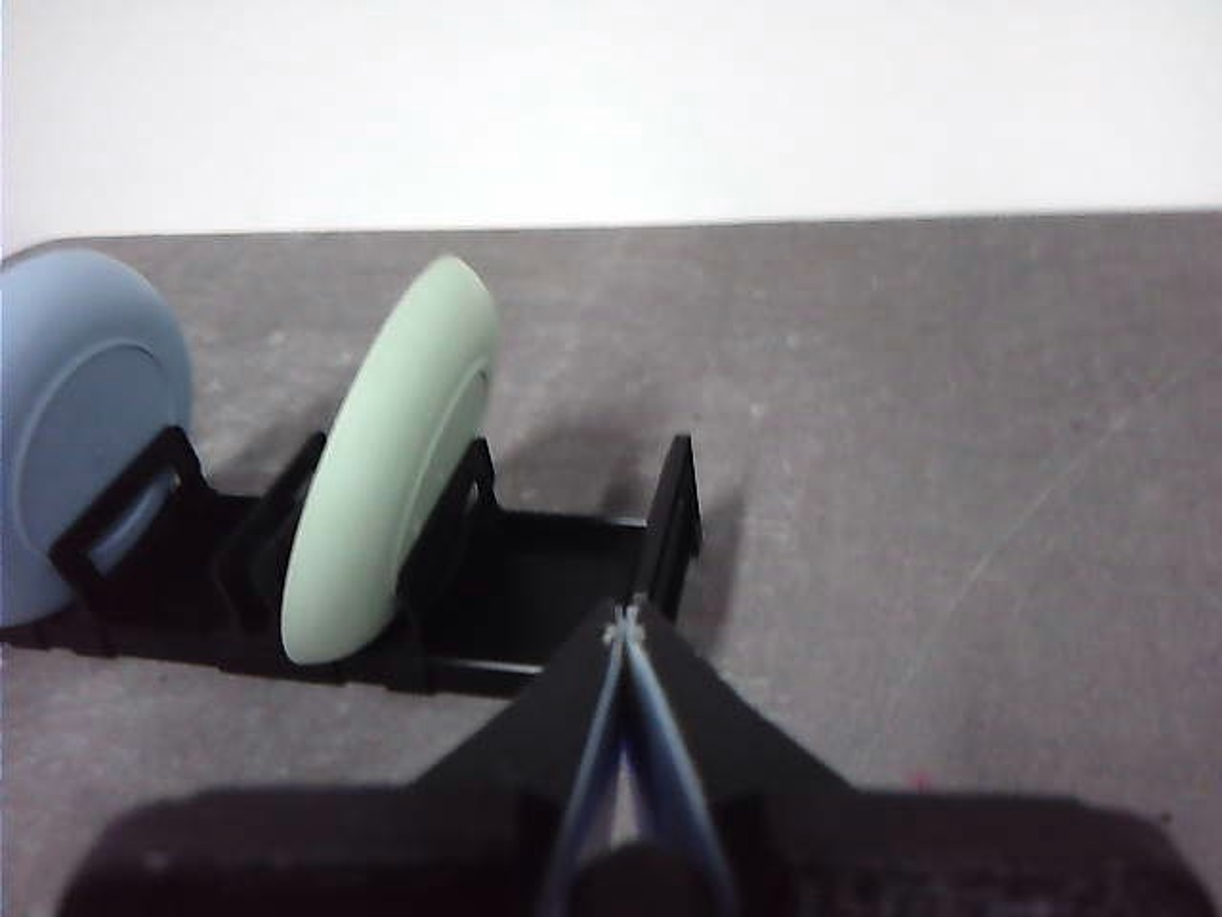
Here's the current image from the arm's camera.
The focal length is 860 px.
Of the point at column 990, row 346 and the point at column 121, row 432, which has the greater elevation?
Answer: It's the point at column 121, row 432.
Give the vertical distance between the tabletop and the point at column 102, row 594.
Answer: It's 3.0 centimetres up.
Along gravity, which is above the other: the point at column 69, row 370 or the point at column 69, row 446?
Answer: It's the point at column 69, row 370.
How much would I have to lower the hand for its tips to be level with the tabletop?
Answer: I'd estimate 24.6 centimetres.
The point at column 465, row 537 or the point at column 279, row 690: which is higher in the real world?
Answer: The point at column 465, row 537 is higher.
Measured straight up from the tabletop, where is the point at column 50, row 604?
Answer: Its height is 4.2 centimetres.
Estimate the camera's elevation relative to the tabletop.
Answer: It's 35.1 centimetres up.
